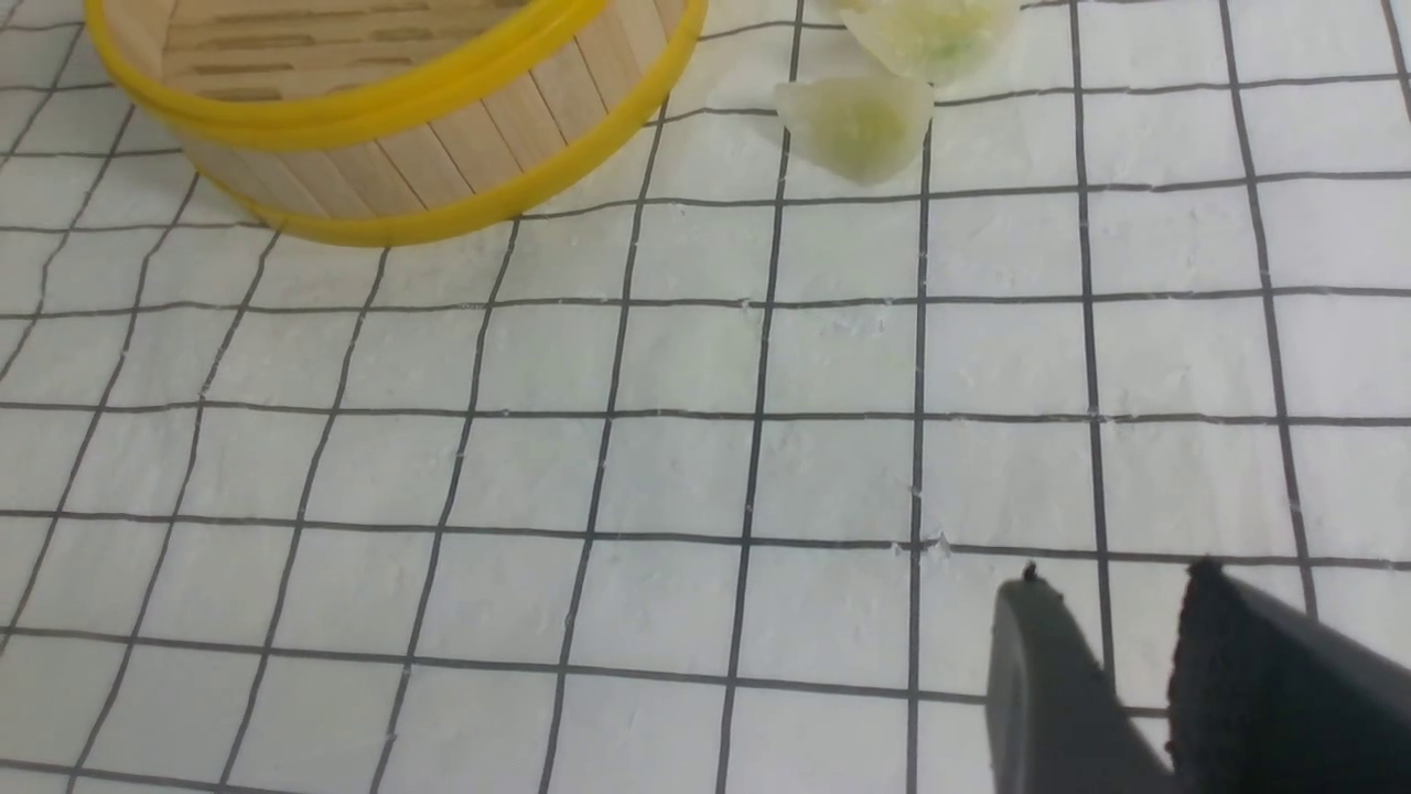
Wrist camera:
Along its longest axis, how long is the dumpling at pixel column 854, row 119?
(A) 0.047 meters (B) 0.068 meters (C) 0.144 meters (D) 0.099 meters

(A) 0.047 meters

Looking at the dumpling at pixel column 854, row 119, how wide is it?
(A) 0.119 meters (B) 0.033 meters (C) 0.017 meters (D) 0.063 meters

(B) 0.033 meters

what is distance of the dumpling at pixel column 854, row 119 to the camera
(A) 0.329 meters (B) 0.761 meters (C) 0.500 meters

(A) 0.329 meters

